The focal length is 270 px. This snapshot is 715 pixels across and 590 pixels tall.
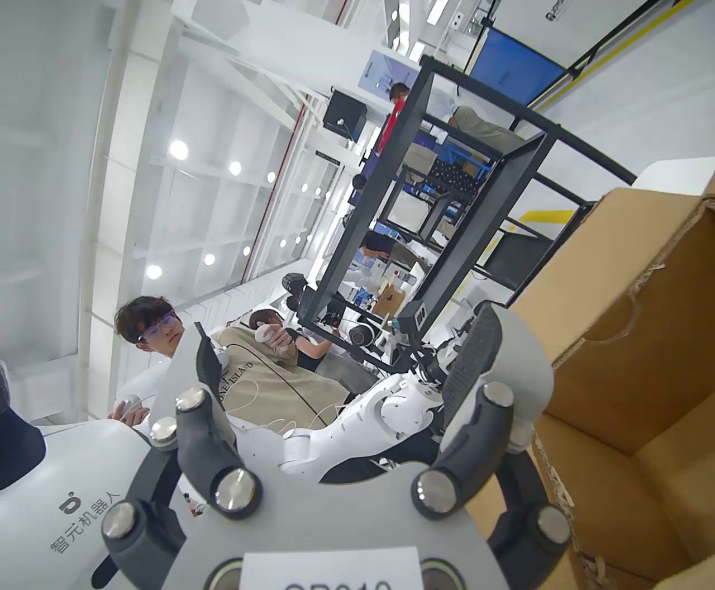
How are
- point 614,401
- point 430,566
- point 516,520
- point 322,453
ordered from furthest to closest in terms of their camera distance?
1. point 322,453
2. point 614,401
3. point 516,520
4. point 430,566

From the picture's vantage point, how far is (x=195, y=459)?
0.209 feet

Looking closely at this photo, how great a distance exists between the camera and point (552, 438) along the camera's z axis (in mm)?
247

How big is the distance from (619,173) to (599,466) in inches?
27.64

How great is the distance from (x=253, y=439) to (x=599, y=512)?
502 millimetres

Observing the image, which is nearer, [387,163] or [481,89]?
[481,89]

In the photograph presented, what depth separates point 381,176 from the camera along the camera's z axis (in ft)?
2.52

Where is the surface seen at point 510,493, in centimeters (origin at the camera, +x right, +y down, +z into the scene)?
(4.5, 5.7, 7.4)

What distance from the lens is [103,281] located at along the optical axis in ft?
11.24

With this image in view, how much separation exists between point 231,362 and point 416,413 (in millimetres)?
671

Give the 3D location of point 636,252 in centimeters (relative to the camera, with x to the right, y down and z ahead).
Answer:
(24.7, -3.6, 21.7)

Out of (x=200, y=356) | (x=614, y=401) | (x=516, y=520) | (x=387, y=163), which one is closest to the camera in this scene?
(x=516, y=520)

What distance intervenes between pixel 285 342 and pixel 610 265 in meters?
0.93

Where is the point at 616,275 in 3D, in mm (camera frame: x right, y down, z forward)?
(238, -17, 228)

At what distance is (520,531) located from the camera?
0.209 ft

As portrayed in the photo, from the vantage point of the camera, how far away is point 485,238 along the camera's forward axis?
2.252 ft

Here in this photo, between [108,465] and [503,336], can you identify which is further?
[108,465]

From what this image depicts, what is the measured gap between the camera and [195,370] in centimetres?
9.0

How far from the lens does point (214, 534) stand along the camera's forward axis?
1.97 inches

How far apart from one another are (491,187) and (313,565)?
3.294 feet

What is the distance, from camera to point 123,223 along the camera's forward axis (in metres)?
3.19

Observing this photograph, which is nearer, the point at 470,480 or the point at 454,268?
the point at 470,480

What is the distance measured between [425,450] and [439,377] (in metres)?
0.59
